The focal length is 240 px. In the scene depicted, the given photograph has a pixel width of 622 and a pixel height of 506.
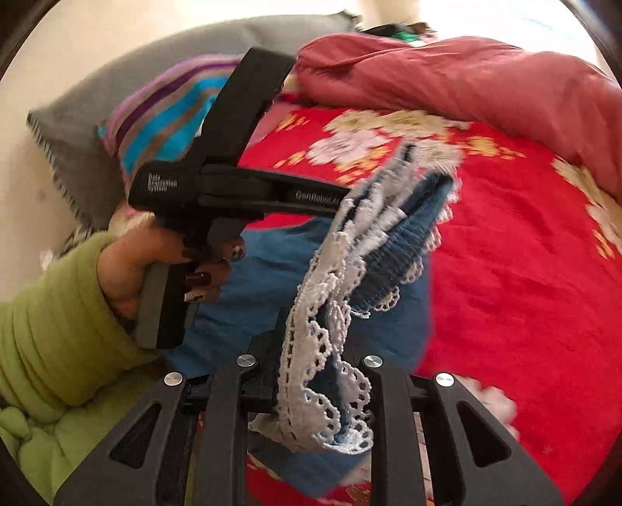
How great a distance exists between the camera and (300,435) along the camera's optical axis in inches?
2.56

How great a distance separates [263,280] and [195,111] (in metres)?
0.569

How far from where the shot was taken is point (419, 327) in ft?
0.534

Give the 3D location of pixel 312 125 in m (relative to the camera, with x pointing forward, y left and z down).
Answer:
(0.586, -0.008, -0.359)

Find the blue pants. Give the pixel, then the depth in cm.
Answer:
(264,288), 22.7 cm

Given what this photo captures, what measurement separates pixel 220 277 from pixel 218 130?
8.4cm

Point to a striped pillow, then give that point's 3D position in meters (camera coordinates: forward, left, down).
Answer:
[163, 113], at (0.488, 0.408, -0.401)

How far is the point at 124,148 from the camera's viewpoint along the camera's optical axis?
1.587 feet

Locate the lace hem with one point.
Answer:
(323, 350)

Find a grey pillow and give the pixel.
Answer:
(78,129)

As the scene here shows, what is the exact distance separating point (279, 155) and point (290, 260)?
34.1 centimetres

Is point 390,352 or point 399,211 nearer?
point 399,211

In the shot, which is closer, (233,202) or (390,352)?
(233,202)

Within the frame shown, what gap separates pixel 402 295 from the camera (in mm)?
185

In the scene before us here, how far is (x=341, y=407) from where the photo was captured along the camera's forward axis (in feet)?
0.230

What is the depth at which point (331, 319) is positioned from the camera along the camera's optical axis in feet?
0.283

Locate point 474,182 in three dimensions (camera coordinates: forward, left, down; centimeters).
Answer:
(27.8, -24.4, -10.9)

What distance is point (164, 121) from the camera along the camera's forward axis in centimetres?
49.2

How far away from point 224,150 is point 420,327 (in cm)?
17.4

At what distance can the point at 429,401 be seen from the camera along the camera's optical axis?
60mm

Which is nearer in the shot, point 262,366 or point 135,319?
point 262,366
